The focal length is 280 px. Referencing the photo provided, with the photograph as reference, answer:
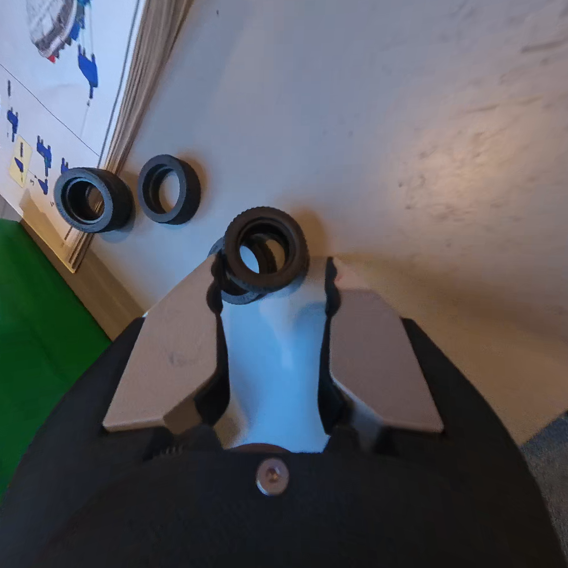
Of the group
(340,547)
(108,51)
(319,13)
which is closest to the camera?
(340,547)

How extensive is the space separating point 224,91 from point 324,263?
0.402ft

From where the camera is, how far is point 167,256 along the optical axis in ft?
0.647

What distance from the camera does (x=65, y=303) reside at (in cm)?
22.0

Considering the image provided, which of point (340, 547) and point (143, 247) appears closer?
point (340, 547)

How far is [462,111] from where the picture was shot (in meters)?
0.130

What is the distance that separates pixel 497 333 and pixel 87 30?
0.974ft

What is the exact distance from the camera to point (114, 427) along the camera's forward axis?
0.197ft

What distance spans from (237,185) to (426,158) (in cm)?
10.5

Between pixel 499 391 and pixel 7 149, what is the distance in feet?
1.302

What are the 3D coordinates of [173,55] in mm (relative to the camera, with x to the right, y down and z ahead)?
(-73, -149, 177)

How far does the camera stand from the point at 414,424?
6.3 centimetres

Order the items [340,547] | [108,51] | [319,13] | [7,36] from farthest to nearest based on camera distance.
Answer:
[7,36]
[108,51]
[319,13]
[340,547]

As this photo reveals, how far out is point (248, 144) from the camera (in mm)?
167

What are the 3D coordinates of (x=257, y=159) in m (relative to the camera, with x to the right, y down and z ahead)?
(-0.017, -0.076, 0.166)

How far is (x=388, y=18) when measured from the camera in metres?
0.136

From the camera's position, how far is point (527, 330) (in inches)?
5.17

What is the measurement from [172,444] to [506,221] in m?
0.158

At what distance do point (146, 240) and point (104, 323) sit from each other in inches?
3.36

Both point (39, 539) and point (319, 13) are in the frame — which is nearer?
point (39, 539)

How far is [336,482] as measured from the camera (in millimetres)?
49

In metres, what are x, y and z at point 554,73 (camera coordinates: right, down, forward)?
(0.112, -0.088, 0.118)

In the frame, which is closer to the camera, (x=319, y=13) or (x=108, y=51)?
(x=319, y=13)
